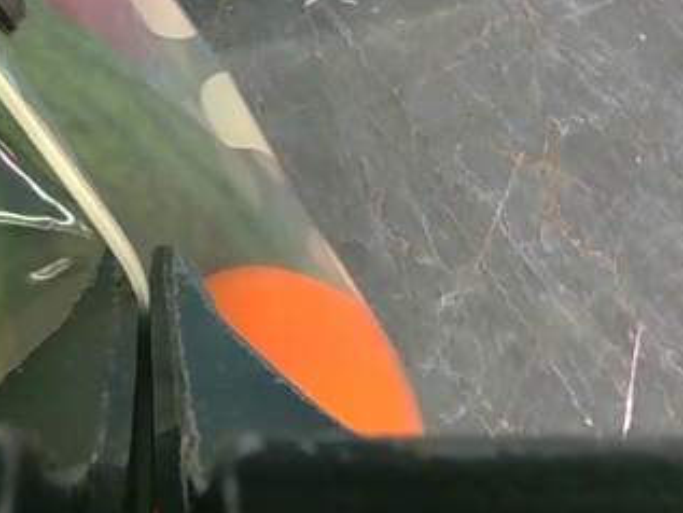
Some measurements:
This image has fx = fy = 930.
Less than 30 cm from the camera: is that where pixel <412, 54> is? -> No
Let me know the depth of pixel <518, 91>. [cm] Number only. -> 44.1
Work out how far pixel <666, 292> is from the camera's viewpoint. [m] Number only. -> 0.447
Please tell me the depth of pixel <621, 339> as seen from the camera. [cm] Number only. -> 43.4
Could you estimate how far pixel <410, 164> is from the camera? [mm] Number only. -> 416
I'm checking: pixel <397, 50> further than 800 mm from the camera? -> No
